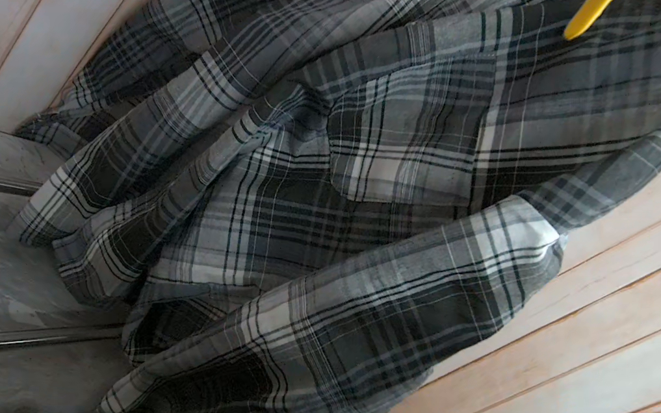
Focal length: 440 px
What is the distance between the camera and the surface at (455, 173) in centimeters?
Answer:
From the viewpoint of this photo, the surface at (455, 173) is 28.3 cm away.
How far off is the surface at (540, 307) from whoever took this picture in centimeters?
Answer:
The distance between the lens and the surface at (540, 307) is 61.9 cm.
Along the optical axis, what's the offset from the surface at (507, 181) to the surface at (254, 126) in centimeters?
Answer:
From the camera, the surface at (254, 126) is more distant than the surface at (507, 181) by 4.3 cm.
